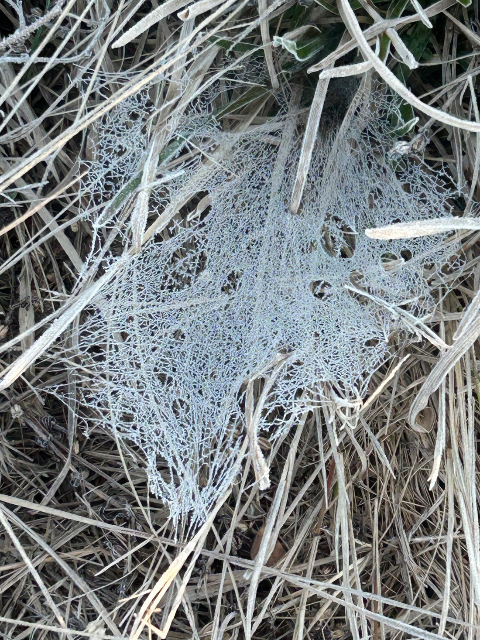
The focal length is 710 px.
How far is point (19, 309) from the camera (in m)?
0.26
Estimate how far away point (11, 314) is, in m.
0.26
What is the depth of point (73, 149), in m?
0.26
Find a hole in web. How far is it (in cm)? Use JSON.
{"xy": [338, 238], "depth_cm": 25.4}
